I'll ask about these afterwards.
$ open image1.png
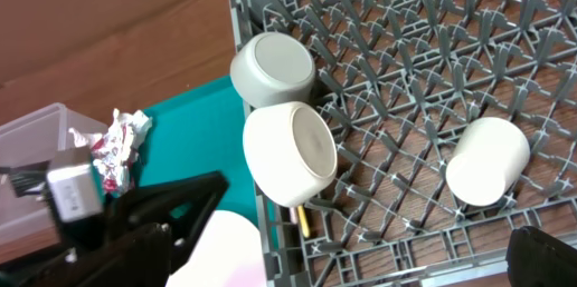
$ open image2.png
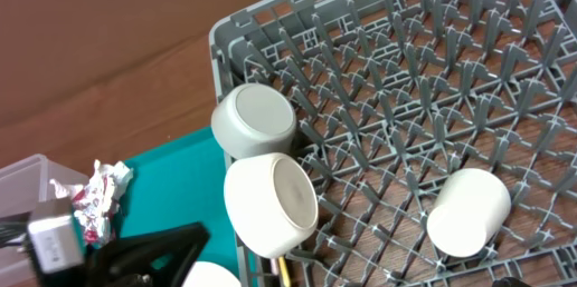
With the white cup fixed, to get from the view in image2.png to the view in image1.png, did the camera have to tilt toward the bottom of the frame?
yes
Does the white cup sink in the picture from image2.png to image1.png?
no
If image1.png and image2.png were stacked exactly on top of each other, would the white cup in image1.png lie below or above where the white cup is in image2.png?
above
